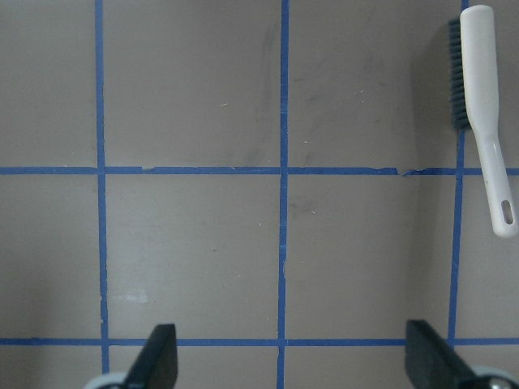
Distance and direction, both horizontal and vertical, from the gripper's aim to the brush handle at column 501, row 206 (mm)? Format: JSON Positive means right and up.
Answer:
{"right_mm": 263, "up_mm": 17}
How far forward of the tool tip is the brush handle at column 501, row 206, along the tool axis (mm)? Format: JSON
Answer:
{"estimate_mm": 279}
